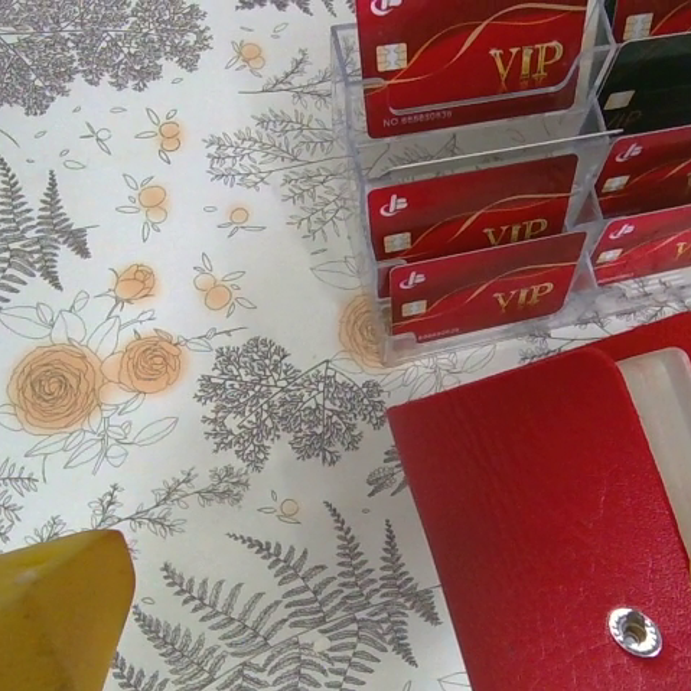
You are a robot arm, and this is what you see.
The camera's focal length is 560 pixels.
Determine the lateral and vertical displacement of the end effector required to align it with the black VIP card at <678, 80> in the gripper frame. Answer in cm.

right by 11.0 centimetres, up by 7.1 centimetres

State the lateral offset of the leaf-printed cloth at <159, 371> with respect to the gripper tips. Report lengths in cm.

left by 11.2 centimetres

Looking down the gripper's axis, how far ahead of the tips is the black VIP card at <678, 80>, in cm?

18.0 centimetres

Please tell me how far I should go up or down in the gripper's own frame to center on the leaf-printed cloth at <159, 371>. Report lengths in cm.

down by 4.9 centimetres

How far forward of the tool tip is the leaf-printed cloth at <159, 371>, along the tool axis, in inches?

6.1 inches

